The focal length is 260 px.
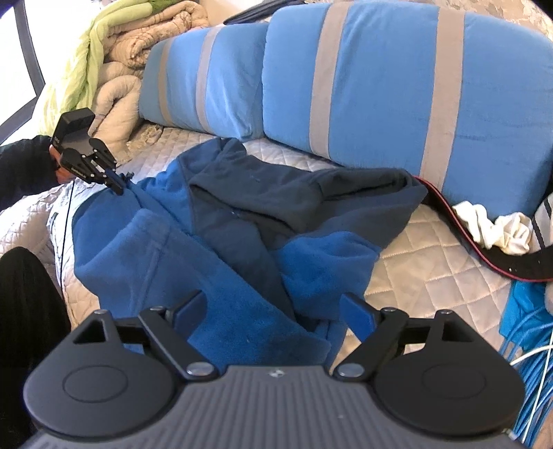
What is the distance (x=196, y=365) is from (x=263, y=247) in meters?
0.258

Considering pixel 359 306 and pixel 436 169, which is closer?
pixel 359 306

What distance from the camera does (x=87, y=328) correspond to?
6.7 centimetres

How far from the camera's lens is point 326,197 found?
0.365 meters

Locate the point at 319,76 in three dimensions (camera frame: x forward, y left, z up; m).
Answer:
(0.396, -0.078, 0.287)

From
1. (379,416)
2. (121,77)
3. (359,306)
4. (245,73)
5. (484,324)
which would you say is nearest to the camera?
(379,416)

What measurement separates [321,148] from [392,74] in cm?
20.4

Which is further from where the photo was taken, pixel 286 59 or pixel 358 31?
pixel 286 59

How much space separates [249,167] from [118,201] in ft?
0.816

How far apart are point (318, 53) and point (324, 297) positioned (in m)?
0.416

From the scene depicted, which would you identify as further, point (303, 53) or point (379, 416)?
point (303, 53)

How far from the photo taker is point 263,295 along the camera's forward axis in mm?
263

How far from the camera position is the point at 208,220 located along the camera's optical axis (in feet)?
1.289

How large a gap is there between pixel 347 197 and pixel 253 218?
0.452 feet

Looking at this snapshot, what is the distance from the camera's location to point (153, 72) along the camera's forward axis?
0.680 metres

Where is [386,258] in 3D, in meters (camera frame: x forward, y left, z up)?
(0.306, -0.140, -0.030)

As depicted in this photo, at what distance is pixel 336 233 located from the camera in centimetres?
28.4

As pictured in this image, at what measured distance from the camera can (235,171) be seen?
428 mm

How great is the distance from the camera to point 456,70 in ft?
0.773

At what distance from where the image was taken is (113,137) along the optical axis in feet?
2.464

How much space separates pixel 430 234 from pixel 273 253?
222 mm

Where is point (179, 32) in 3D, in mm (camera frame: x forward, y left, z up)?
(753, 403, 834)

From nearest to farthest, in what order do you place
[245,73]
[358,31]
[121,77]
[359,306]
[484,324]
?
[359,306] → [484,324] → [358,31] → [245,73] → [121,77]
